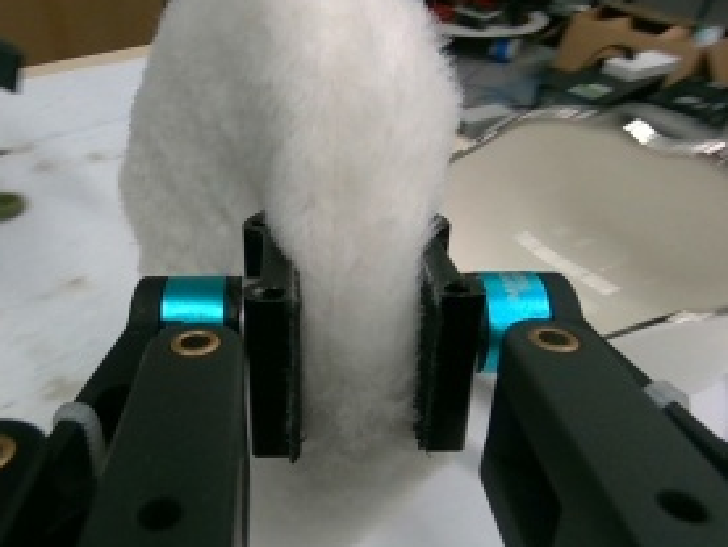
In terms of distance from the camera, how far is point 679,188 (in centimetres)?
23.9

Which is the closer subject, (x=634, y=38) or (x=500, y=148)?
(x=500, y=148)

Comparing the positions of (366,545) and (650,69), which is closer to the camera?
(366,545)

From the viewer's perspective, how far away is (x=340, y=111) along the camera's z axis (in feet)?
0.332

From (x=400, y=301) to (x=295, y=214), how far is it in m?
0.023

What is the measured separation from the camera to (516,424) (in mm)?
78

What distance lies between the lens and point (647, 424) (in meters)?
0.064

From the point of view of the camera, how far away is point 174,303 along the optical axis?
8.6 centimetres

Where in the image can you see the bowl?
(621,230)

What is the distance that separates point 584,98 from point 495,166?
4.513ft

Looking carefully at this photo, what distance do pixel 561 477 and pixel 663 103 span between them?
169.0cm

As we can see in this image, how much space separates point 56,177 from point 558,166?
32.1 centimetres

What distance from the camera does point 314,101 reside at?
101mm

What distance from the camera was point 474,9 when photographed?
2657 mm

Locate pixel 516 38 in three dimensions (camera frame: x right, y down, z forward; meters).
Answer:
(0.660, -1.035, 2.623)

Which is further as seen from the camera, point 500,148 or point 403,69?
point 500,148

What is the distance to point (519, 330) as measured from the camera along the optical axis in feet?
0.263

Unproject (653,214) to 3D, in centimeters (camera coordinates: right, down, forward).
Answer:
(11.6, -2.4, 24.6)
